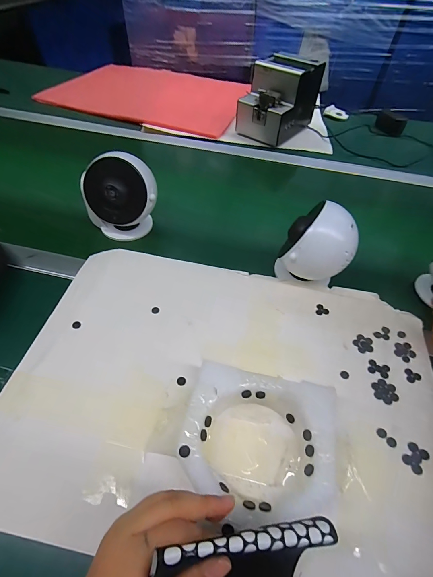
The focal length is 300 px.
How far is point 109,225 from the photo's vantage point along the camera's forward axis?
1.687 ft

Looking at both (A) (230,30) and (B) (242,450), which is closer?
(B) (242,450)

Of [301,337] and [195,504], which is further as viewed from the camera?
[301,337]

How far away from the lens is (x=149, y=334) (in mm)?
390

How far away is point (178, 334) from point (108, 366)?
0.303 ft

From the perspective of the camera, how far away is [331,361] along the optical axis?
37.8cm

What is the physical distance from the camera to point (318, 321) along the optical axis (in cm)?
41.7

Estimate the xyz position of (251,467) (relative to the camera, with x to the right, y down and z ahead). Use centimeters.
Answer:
(3.5, 18.0, 30.1)

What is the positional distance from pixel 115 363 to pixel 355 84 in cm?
109.5

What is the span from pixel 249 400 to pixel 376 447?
0.143 metres

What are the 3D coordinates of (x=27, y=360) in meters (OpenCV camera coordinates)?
(-0.227, 0.086, 0.359)

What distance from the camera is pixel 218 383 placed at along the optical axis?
313mm

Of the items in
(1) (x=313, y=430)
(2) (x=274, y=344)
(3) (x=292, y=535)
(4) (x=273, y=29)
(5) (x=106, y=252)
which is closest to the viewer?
(3) (x=292, y=535)

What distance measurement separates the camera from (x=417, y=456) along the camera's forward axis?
314 mm

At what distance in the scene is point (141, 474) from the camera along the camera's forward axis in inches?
11.47

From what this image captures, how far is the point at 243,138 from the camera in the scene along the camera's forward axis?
0.757 metres

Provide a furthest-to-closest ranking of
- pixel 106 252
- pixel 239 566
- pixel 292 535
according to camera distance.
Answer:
pixel 106 252
pixel 239 566
pixel 292 535

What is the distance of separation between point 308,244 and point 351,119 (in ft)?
2.360

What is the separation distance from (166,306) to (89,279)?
0.400 ft

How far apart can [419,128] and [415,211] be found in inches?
9.02

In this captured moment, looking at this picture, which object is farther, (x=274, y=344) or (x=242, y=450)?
(x=274, y=344)

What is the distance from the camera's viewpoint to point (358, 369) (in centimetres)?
37.3

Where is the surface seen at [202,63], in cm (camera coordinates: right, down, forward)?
(-4.7, -74.5, 99.2)
